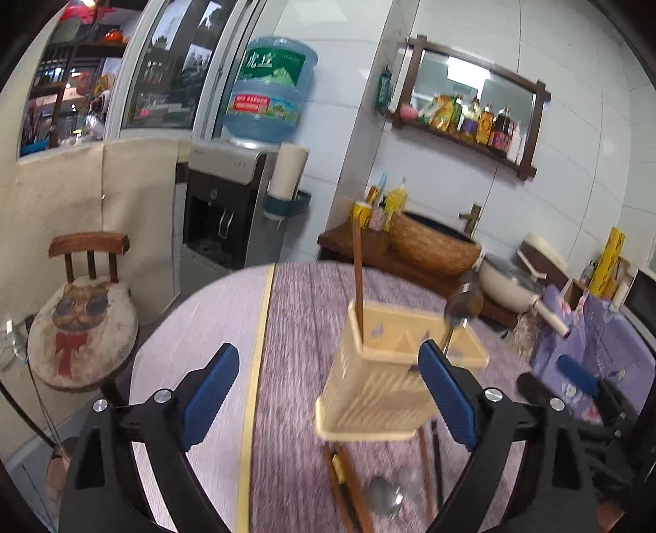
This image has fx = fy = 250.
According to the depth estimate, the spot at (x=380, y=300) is 22.3in from the camera.
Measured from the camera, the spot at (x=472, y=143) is 33.9in away.
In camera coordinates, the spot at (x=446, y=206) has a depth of 42.6in.
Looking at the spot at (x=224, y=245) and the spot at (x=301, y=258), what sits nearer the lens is the spot at (x=224, y=245).
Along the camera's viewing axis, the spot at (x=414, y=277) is 30.9in out.
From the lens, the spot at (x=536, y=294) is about 25.2in away.
